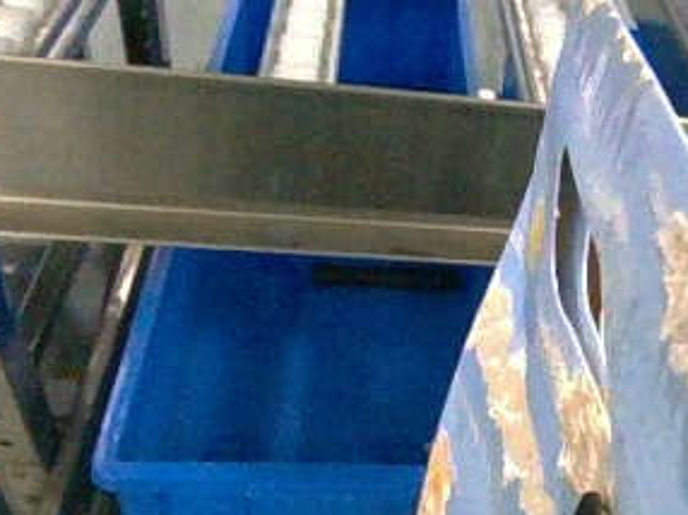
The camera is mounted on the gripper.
Question: how far away is point (559, 289) from the camera in this shot
1) 67 mm 2) 136 mm
Answer: 2

Question: Which of point (585, 302) and point (13, 191) is at the front, depth-wise?
1) point (585, 302) 2) point (13, 191)
Answer: 1

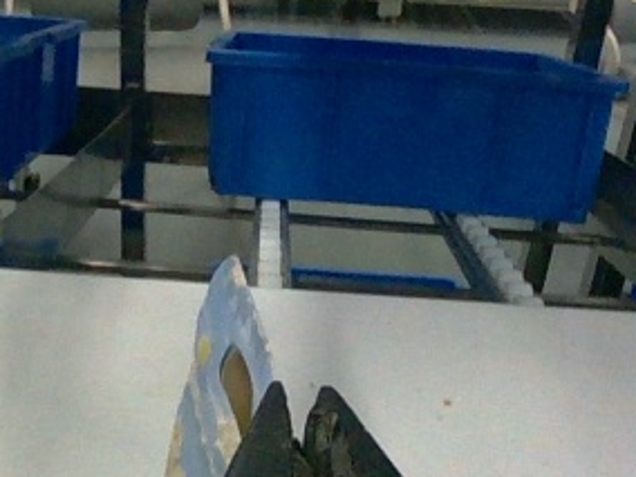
Question: how far away is point (113, 457) from the camera in this shot
1) 480 mm 2) 1046 mm
Answer: 1

Question: Which of point (453, 106) and point (128, 10) is at the front, depth-wise?
1) point (453, 106) 2) point (128, 10)
Answer: 1

